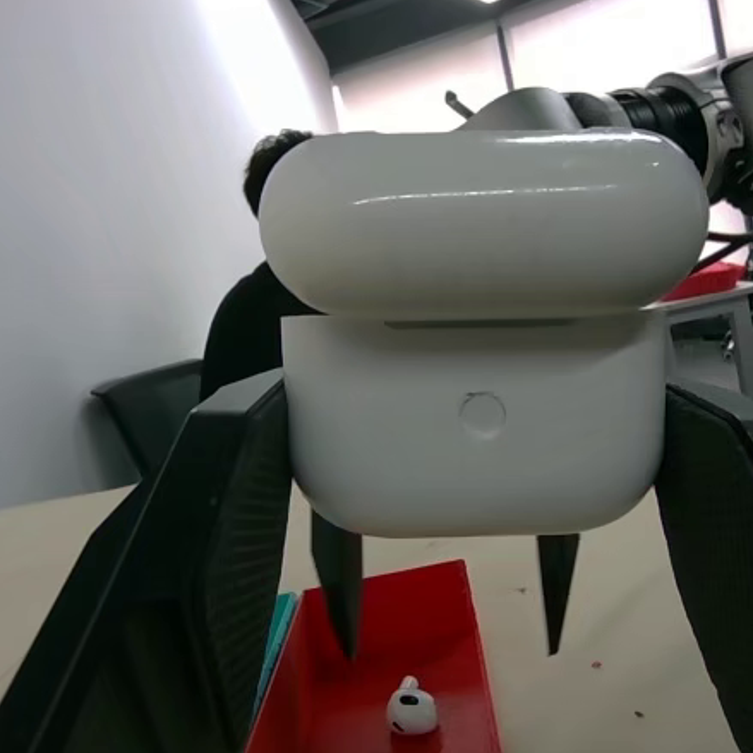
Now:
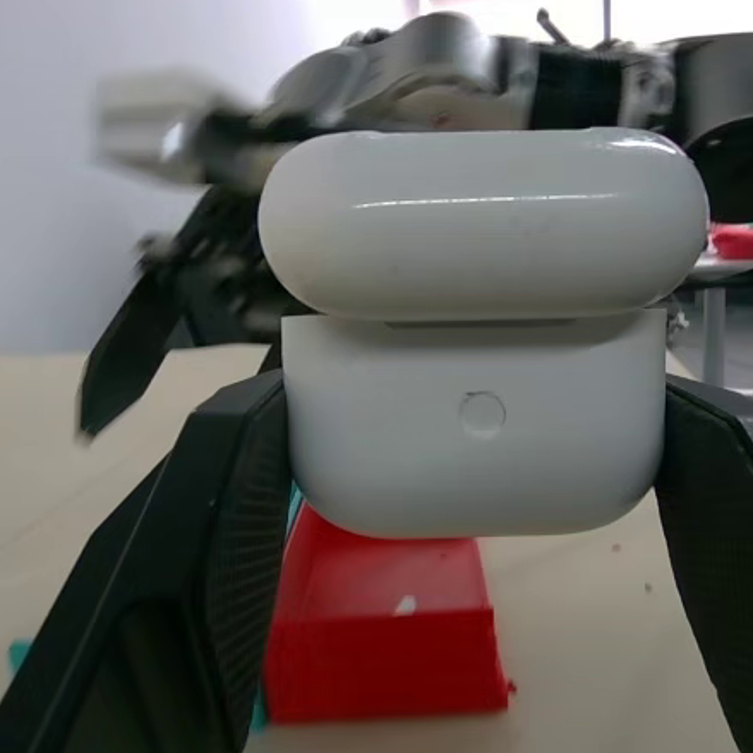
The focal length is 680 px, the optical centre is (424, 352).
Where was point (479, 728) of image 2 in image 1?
out of view
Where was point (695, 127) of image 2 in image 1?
hidden
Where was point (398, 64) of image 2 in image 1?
moved
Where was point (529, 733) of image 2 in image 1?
out of view
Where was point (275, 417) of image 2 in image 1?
on the gripper
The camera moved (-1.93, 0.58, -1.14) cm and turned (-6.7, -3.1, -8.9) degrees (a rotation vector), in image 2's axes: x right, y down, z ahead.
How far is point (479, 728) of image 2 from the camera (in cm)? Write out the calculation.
In image 1: out of view, so can't triangulate
Depth ≈ 22.4 cm
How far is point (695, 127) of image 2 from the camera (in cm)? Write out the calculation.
In image 1: hidden, so can't triangulate
Depth ≈ 26.0 cm
